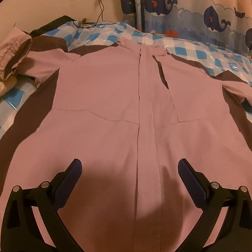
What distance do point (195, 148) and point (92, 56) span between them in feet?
1.183

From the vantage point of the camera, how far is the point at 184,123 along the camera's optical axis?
184 mm

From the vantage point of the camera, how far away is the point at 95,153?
0.153 metres

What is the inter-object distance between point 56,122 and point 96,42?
0.438 m

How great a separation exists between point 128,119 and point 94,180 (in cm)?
11.1

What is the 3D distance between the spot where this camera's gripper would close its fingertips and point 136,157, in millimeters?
23

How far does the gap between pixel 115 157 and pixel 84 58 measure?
0.305 m

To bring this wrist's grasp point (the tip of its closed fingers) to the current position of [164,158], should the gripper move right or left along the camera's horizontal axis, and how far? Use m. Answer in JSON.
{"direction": "right", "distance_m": 0.048}

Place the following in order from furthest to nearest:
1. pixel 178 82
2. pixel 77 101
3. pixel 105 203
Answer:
pixel 178 82 > pixel 77 101 > pixel 105 203

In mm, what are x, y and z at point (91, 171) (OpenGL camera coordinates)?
(-43, -56, -137)

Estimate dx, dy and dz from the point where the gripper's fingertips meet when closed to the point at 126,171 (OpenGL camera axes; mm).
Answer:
(-3, -20, -7)

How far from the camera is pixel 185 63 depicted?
34.4cm

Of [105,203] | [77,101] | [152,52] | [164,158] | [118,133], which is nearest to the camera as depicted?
[105,203]

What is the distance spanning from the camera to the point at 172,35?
0.622m

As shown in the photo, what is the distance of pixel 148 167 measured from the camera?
140 millimetres

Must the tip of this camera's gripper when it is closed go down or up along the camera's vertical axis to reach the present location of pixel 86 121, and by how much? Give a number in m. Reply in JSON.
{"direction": "up", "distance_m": 0.043}

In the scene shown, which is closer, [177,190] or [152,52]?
[177,190]

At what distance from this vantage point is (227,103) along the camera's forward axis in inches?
8.15

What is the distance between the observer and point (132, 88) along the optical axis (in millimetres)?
261

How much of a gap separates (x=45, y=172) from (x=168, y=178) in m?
0.162

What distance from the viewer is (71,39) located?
1.213ft

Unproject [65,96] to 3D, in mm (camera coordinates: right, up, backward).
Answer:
(-127, 62, -224)

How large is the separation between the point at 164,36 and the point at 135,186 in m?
0.697

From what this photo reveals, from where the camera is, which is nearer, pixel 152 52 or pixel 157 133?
pixel 157 133

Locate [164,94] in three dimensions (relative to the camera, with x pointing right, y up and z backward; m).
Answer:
(0.085, 0.069, -0.246)

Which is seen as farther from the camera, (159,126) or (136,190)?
(159,126)

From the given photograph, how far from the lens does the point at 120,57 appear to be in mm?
338
